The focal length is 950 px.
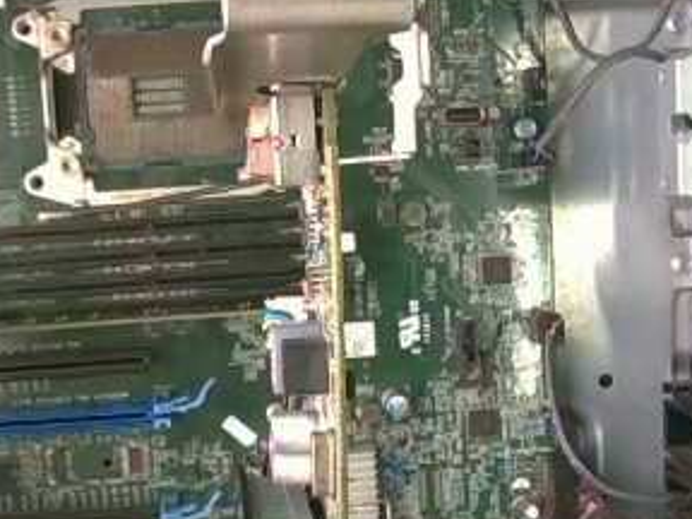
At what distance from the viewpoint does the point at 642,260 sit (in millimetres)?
388

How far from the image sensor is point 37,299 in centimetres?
34.0

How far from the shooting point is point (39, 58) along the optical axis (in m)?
0.334

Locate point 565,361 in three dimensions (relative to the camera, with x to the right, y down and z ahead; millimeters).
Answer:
(86, 41, 386)

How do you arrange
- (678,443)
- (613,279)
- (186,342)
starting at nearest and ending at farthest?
(678,443)
(186,342)
(613,279)

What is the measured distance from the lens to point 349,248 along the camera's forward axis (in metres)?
0.346

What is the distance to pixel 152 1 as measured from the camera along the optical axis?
34.0cm

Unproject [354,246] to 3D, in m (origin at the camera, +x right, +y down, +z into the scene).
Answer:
(0.002, -0.005, 0.355)

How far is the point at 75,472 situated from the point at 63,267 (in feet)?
0.255

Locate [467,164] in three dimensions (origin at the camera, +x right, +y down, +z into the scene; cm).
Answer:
(4.4, -3.5, 36.1)

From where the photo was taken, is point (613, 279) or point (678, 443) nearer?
point (678, 443)

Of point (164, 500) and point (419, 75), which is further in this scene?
point (164, 500)

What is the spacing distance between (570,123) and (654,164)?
37mm

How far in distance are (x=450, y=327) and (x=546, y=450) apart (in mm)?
61

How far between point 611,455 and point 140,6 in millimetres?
253

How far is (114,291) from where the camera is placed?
0.343 metres

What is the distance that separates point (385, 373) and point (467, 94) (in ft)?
0.355

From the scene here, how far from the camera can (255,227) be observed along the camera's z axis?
349 millimetres

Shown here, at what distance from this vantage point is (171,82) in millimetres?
342

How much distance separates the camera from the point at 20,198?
337 millimetres

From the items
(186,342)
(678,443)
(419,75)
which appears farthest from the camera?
(186,342)

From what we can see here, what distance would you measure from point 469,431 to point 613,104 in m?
0.139

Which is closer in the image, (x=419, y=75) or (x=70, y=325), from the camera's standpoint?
(x=419, y=75)
